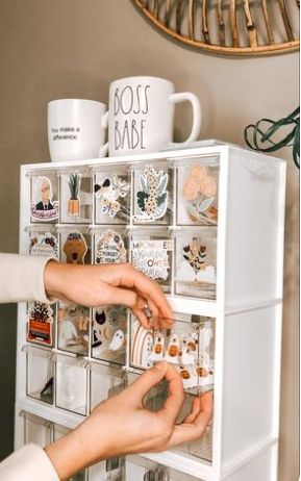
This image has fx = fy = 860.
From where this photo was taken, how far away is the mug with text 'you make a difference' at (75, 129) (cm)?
about 125.4 centimetres

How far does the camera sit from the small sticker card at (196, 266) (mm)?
about 1101 millimetres

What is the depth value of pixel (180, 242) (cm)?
about 112.2 centimetres

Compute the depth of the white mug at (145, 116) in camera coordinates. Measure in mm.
about 1166 millimetres

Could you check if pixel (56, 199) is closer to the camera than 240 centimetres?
yes

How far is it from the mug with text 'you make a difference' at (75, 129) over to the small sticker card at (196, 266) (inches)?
about 11.8 inches

